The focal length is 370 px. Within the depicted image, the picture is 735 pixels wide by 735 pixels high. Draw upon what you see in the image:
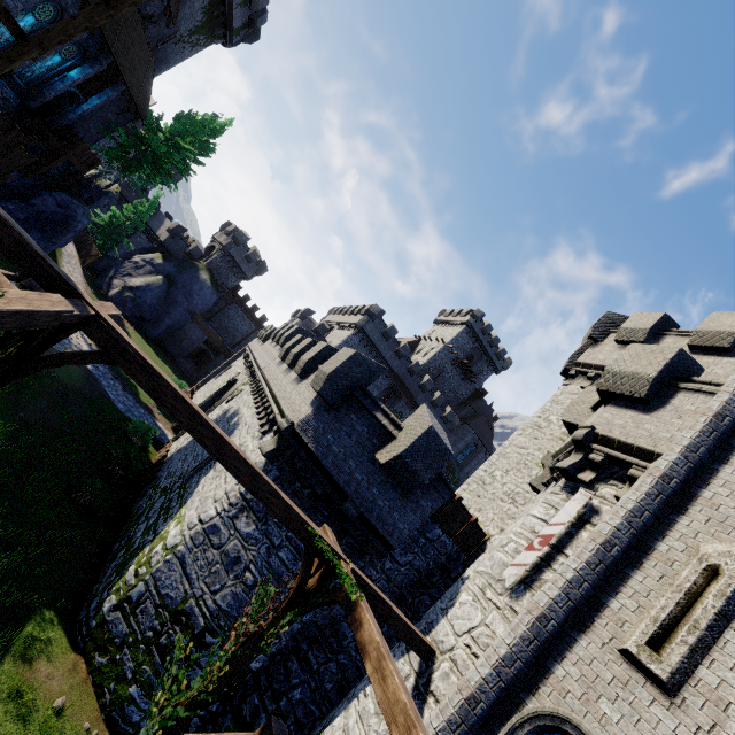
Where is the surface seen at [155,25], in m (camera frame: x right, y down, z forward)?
(-15.86, -25.58, 27.52)

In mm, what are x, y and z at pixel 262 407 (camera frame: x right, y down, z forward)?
(-4932, 1860, 17250)

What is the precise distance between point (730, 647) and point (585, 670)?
2201mm

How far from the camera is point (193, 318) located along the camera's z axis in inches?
1839

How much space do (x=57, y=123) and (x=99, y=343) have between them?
3021 cm

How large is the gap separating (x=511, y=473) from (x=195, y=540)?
12.1m

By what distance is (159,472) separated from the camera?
19844mm

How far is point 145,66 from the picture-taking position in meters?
27.1

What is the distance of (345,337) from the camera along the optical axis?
4628 centimetres

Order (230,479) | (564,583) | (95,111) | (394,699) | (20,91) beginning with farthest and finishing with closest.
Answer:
1. (95,111)
2. (20,91)
3. (230,479)
4. (564,583)
5. (394,699)

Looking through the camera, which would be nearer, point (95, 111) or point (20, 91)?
point (20, 91)

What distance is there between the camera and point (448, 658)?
7980 millimetres

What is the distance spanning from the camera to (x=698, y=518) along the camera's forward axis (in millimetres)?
7258

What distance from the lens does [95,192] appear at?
31125 mm

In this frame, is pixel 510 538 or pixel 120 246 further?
pixel 120 246

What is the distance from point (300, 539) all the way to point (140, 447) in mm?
19831

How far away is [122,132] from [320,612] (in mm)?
33656

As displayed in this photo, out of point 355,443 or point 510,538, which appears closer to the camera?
point 510,538

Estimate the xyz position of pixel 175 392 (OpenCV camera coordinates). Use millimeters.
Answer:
(-2965, 381, 5664)

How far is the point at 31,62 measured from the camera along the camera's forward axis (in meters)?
19.5

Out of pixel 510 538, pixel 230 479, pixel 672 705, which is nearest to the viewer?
pixel 672 705

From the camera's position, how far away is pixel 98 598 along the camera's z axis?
36.8 ft

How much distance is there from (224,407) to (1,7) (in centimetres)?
1818
